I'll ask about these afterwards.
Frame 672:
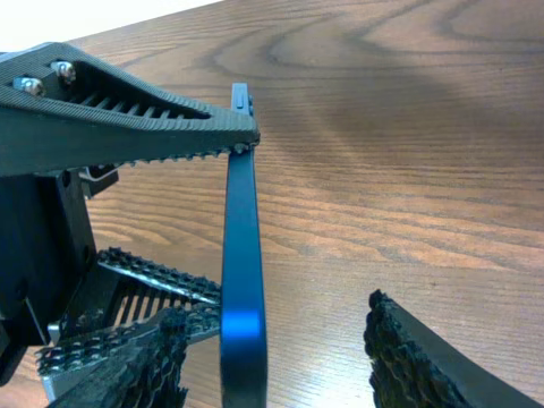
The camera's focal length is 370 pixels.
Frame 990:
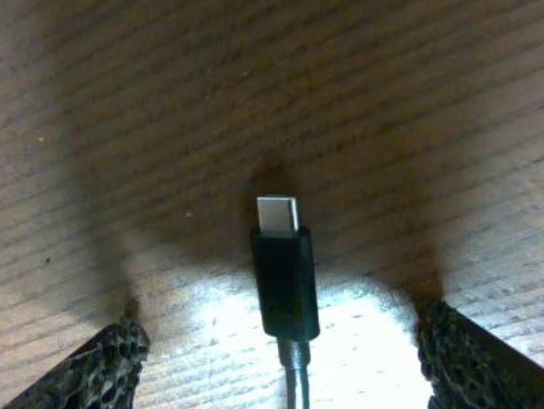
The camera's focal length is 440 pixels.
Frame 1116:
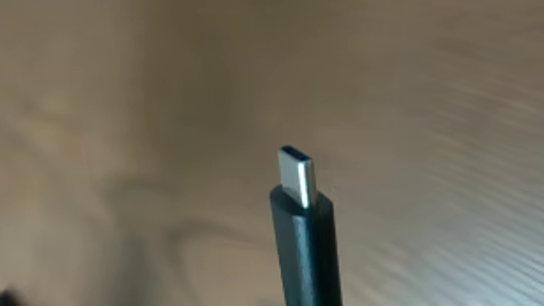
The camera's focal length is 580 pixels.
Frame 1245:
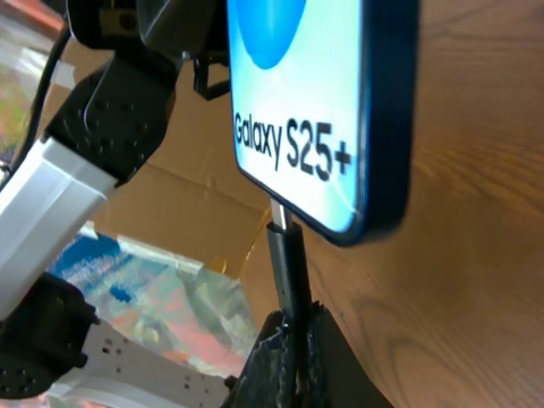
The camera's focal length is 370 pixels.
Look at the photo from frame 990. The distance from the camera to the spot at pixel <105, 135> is 8.4 cm.
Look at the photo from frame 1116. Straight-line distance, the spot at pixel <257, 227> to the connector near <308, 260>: 28.1 cm.
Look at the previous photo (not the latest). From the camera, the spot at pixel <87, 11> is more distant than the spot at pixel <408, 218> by 24.9 cm.
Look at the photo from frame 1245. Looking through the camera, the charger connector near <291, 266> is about 8.6 cm away.
